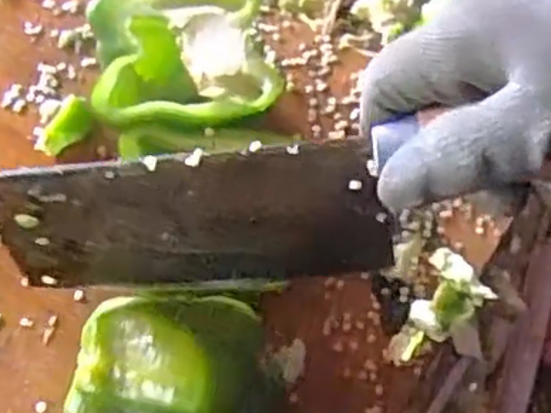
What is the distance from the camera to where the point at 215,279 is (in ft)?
1.13

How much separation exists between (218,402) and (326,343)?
0.09 m

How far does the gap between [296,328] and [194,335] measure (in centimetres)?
8.4

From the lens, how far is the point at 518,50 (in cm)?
24.1

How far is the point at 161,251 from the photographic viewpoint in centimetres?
32.9

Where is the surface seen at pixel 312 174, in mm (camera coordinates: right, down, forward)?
(13, -12, 299)

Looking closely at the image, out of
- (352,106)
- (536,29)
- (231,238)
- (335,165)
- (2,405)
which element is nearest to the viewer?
(536,29)

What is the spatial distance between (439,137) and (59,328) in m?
0.23

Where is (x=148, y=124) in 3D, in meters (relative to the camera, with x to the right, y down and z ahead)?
(-0.060, -0.039, 0.397)

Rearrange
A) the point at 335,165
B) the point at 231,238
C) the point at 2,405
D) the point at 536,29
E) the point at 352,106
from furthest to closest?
the point at 352,106 → the point at 2,405 → the point at 231,238 → the point at 335,165 → the point at 536,29

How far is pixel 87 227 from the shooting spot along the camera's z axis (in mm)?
318

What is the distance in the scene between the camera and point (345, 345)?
39.3 cm

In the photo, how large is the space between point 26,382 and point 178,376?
4.46 inches

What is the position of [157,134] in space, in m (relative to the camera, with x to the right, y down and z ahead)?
(-0.056, -0.034, 0.398)

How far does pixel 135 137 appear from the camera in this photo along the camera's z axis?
0.40 m

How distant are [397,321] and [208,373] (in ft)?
0.38

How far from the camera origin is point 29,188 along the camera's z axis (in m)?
0.30

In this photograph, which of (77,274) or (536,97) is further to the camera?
(77,274)

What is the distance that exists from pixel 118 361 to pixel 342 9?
0.27 m

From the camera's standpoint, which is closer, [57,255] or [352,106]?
[57,255]

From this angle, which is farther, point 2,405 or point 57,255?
point 2,405

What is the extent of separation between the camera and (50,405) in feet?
1.28

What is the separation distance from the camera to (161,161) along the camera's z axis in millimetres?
292
